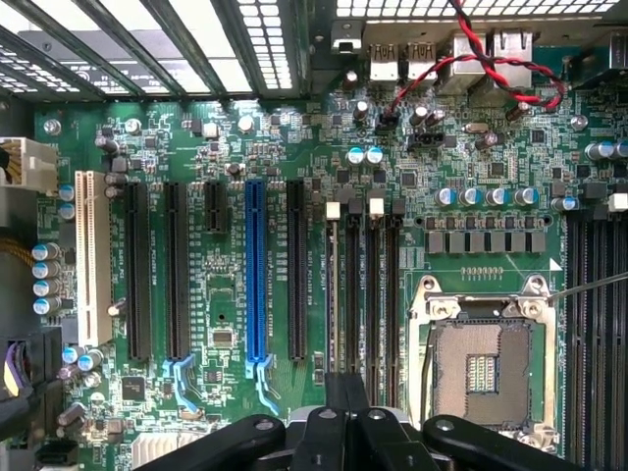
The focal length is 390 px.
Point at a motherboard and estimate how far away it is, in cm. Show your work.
Position in the image: (240, 250)
Opposite edges: (39, 277), (568, 264)
Size in the image = sqrt((568 - 39)**2 + (277 - 264)**2) = 529 px
Actual size ~ 27.0 cm
Depth = focal length * actual size / size in the image = 390 * 27.0 / 529 = 19.9 cm
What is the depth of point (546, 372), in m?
0.199
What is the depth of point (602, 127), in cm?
19.7
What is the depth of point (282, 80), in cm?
17.6
